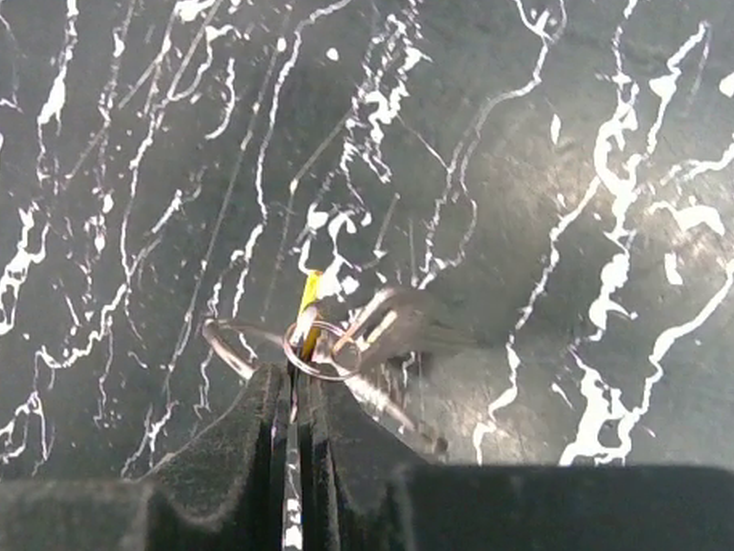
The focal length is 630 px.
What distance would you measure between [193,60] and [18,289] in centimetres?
17.6

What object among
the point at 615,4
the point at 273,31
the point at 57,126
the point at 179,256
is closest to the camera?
the point at 615,4

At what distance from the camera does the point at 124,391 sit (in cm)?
33.8

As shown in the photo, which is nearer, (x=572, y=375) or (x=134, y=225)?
(x=572, y=375)

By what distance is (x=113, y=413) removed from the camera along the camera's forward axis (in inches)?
13.45

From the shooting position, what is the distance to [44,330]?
0.356m

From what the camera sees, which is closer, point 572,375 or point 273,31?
point 572,375

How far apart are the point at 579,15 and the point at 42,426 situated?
0.353 m

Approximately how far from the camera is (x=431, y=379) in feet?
0.918

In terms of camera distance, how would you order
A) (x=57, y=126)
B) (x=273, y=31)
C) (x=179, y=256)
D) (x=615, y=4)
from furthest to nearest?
1. (x=57, y=126)
2. (x=179, y=256)
3. (x=273, y=31)
4. (x=615, y=4)

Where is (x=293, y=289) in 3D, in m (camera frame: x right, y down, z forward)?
(-0.035, 0.007, 0.299)

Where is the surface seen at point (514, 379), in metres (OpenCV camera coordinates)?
(0.061, 0.044, 0.268)

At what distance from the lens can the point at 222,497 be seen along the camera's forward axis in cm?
6.8

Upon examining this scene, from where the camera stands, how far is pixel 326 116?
288 millimetres

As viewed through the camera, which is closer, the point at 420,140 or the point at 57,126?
the point at 420,140

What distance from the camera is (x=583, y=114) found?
0.253m

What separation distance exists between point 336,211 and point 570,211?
0.327ft

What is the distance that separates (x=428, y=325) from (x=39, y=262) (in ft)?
0.760

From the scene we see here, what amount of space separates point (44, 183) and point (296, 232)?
0.536ft

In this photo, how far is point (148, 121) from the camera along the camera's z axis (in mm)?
321

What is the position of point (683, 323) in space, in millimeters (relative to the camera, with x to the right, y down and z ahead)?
(118, 18, 246)

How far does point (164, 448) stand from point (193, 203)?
5.24 inches

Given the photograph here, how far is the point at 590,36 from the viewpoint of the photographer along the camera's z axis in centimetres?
25.1
